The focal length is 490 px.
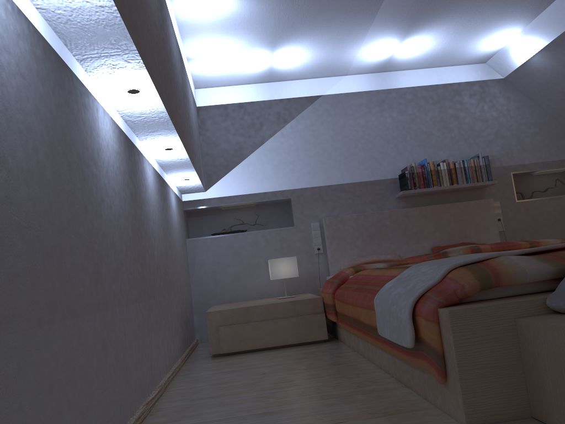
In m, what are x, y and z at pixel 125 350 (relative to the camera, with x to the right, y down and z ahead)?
(-0.63, 0.56, 1.96)

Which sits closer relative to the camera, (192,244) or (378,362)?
(378,362)

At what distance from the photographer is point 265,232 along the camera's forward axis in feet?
15.0

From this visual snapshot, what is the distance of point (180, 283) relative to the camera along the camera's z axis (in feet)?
12.5

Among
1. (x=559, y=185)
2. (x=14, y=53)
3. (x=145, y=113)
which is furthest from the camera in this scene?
(x=559, y=185)

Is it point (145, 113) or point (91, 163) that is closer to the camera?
point (91, 163)

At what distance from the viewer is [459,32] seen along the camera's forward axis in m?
4.20

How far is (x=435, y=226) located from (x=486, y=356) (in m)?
3.18

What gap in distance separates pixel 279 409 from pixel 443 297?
81 centimetres

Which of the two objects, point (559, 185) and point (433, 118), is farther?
point (559, 185)

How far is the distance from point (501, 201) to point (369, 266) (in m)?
2.04

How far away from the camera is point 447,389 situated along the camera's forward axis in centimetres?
163

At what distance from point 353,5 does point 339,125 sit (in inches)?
54.8

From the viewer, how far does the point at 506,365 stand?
1539 mm

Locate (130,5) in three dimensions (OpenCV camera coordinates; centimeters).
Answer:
(-52, -71, 168)

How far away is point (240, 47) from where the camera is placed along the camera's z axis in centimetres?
397

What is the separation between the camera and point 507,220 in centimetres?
477

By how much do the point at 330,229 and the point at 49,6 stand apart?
3395mm

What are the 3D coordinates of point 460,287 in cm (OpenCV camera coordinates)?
(60, 26, 165)

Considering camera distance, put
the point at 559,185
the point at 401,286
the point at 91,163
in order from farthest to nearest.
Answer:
the point at 559,185 → the point at 401,286 → the point at 91,163

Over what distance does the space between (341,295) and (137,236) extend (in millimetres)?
1373

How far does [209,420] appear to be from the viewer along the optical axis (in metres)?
1.93

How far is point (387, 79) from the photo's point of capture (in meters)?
4.87
